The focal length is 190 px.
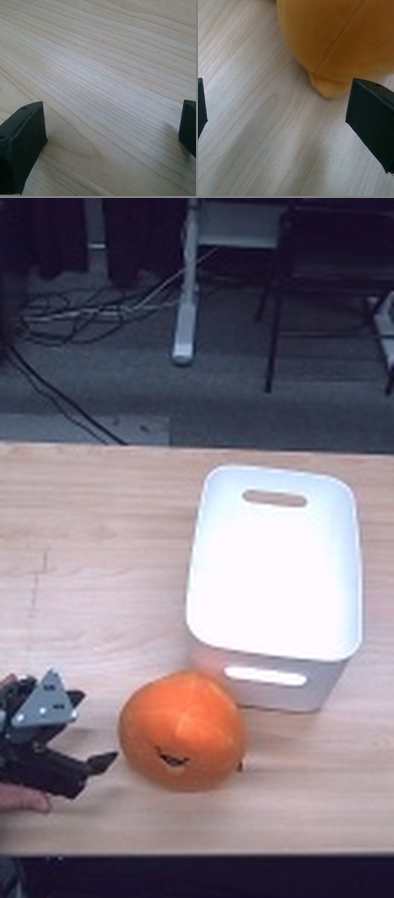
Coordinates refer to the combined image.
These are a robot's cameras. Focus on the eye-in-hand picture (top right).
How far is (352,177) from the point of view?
0.402ft

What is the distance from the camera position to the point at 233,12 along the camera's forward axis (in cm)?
17.0

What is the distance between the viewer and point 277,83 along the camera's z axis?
0.143 metres

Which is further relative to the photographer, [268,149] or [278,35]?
[278,35]

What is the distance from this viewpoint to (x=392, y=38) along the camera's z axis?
92 millimetres

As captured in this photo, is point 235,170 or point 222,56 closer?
point 235,170

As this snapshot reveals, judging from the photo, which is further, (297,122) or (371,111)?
(297,122)

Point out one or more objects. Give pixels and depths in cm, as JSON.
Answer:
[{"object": "pumpkin", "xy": [360, 31], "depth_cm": 9.1}]

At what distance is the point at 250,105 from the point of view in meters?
0.132

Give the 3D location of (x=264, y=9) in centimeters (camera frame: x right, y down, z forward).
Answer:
(-3.0, -8.4, 17.7)

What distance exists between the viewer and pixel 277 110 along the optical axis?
134 millimetres

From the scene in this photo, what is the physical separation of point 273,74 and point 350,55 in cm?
6.2

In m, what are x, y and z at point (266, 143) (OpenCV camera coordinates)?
(-0.019, 0.029, 0.122)

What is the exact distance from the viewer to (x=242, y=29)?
0.533ft

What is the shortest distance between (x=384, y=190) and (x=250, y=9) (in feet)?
0.575

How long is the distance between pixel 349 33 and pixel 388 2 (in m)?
0.018

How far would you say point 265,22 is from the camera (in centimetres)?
17.0

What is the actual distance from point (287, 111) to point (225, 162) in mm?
52
